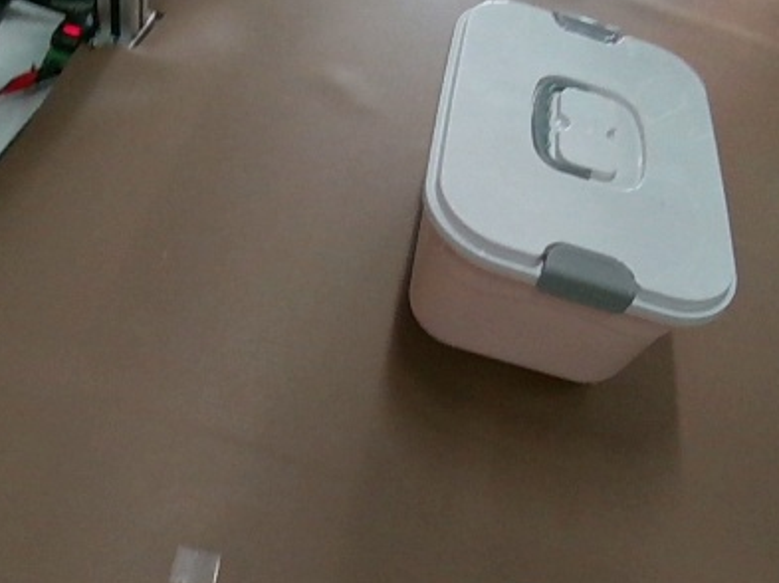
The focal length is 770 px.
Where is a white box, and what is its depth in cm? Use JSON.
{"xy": [573, 234], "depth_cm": 53.3}
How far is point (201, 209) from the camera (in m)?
0.689
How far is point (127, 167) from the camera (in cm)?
69.9
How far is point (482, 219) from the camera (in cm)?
52.5
